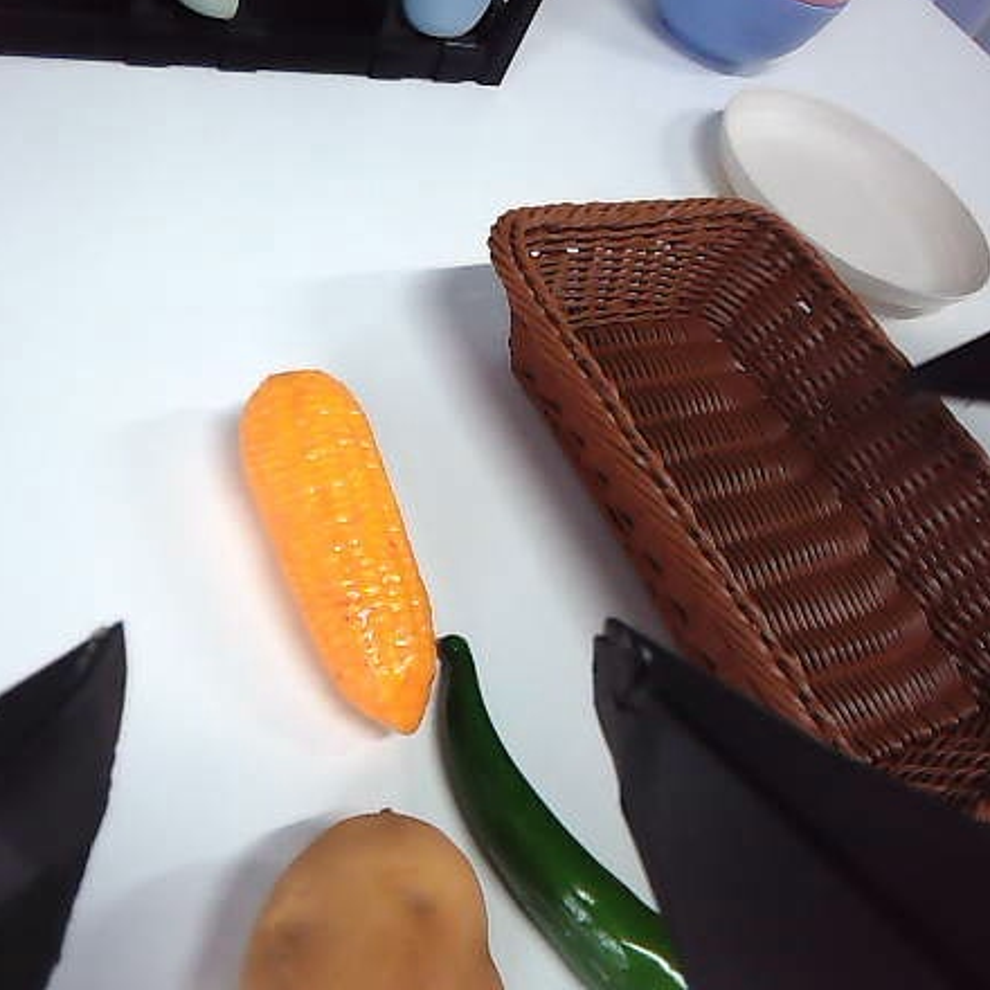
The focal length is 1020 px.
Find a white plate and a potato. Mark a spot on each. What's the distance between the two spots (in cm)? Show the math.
White plate: at (853, 190), depth ~ 70.7 cm
Potato: at (374, 910), depth ~ 25.3 cm
Offset in the image plane ~ 44.5 cm
Depth offset = 70.7 - 25.3 = 45.4 cm
Straight-line distance = sqrt(offset in the image plane**2 + depth offset**2) = sqrt(44.5**2 + 45.4**2) = 63.6 cm
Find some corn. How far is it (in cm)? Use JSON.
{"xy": [340, 547], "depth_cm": 33.8}
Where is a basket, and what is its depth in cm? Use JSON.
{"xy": [775, 475], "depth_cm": 46.7}
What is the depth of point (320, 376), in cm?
37.6
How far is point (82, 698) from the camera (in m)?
0.111
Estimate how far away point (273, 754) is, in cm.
33.5
